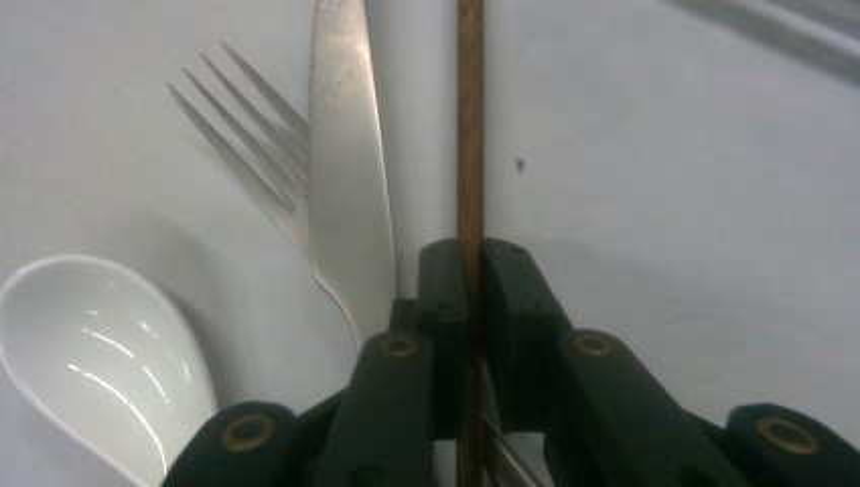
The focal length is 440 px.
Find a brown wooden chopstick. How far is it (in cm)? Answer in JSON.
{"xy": [469, 122], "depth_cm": 10.9}
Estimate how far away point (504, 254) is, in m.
0.088
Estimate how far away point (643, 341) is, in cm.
10.7
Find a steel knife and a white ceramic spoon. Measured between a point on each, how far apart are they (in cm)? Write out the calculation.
Steel knife: pixel (349, 173), depth ≈ 10.8 cm
White ceramic spoon: pixel (102, 356), depth ≈ 10.7 cm
Difference in the image plane ≈ 7.5 cm
Depth difference = 10.8 − 10.7 = 0.1 cm
Total distance = √(difference in the image plane² + depth difference²) = √(7.5² + 0.1²) = 7.5 cm
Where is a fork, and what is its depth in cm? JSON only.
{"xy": [299, 224], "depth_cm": 11.9}
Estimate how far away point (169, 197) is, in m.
0.125
